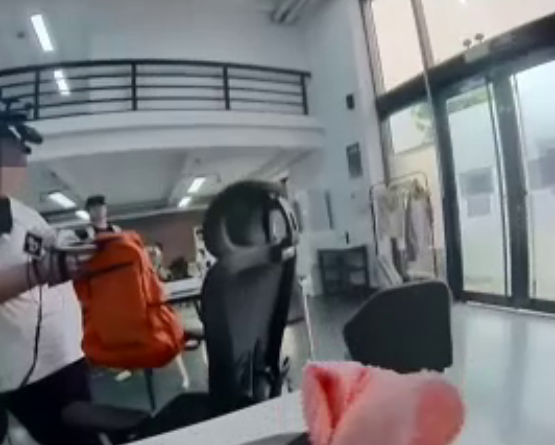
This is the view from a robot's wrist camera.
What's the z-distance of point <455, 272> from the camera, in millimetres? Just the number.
3121

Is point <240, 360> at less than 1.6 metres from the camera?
yep

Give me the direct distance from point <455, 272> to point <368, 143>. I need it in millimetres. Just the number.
1996

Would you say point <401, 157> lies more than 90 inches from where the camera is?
yep

